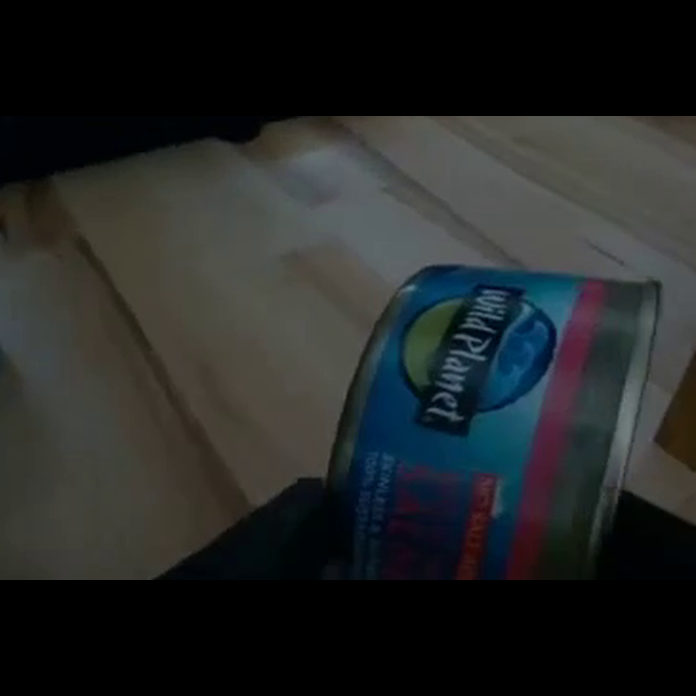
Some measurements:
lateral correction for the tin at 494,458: right by 0.4 cm
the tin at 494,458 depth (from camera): 8.9 cm
